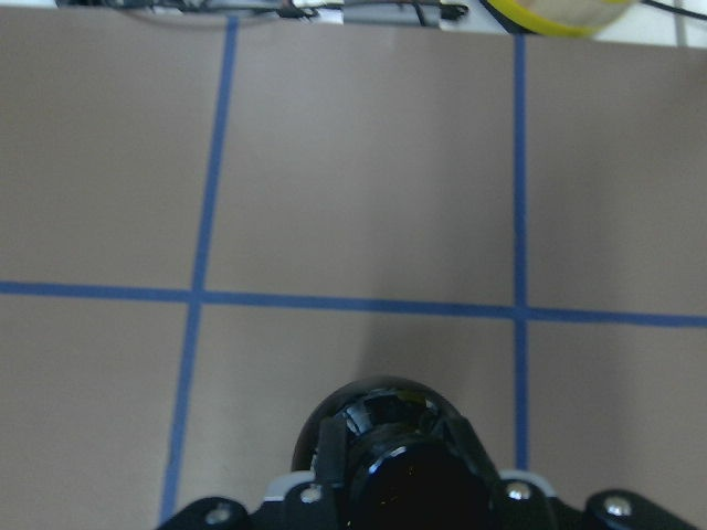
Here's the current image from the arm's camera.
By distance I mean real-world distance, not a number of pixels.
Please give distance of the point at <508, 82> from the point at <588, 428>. 28.1 centimeters
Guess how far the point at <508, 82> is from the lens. 42.5 centimeters
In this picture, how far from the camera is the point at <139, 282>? 37.8 centimeters
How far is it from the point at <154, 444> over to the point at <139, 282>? 11.6 centimeters
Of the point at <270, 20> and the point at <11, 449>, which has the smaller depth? the point at <11, 449>
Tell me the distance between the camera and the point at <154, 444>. 35.7 centimeters
